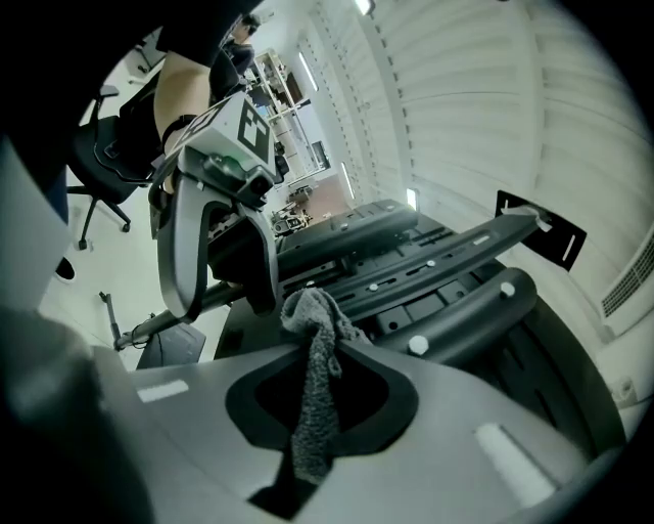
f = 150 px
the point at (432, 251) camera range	21.1 cm
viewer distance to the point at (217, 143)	8.3 cm
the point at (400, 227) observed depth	25.8 cm
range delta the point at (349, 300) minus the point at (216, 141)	12.0 cm
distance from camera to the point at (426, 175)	179.4 cm
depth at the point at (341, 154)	437.3 cm
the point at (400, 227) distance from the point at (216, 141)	27.6 cm
